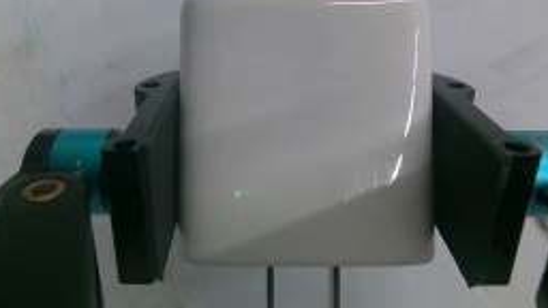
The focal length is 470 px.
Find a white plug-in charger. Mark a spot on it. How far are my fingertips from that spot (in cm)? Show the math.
Where the fingertips would meet: at (296, 133), depth ≈ 11.4 cm
White plug-in charger: at (305, 67), depth ≈ 8.9 cm
Ahead = object depth - fingertip depth = 8.9 - 11.4 = -2.5 cm
Right of the fingertips ≈ 0.0 cm
Down from the fingertips ≈ -1.4 cm
Distance = √(ahead² + right² + down²) = √((-2.5)² + 0.0² + (-1.4)²) = 2.9 cm
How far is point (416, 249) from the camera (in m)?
0.09
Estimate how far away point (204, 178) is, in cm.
8.9
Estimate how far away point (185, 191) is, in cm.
9.0
